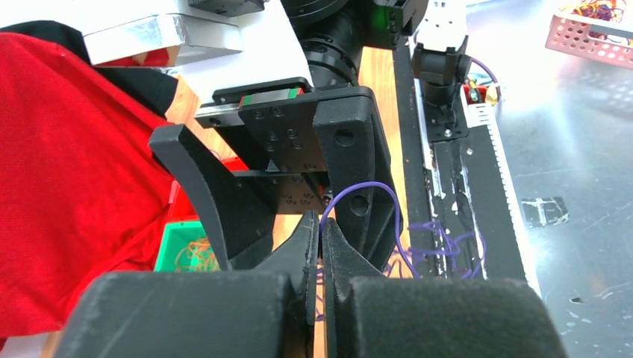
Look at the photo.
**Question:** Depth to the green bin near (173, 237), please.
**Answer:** The depth is 0.566 meters.

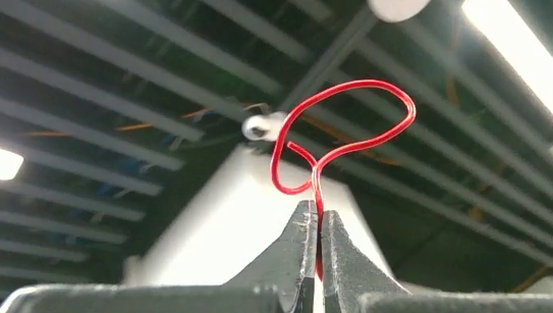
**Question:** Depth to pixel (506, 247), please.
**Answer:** The depth is 2.950 meters.

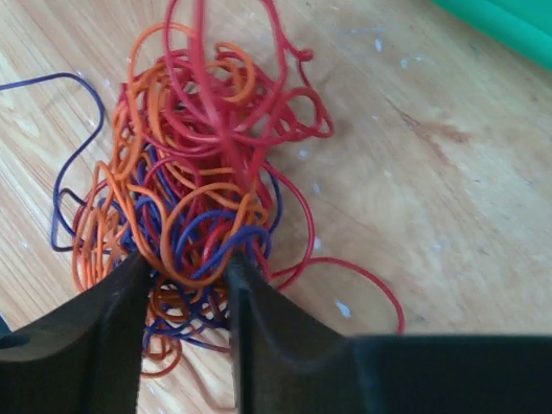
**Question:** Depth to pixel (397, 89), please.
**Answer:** The depth is 0.164 meters.

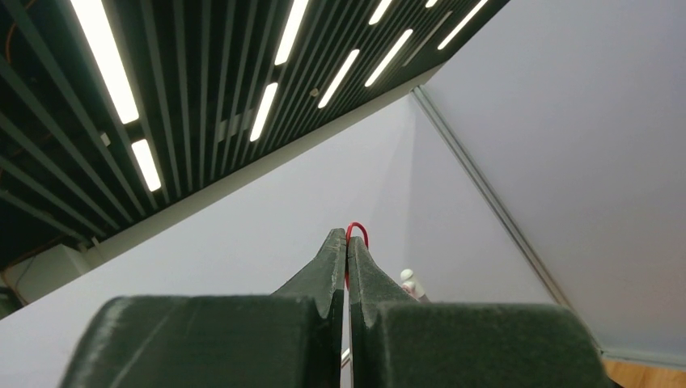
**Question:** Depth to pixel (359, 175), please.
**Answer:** The depth is 0.920 meters.

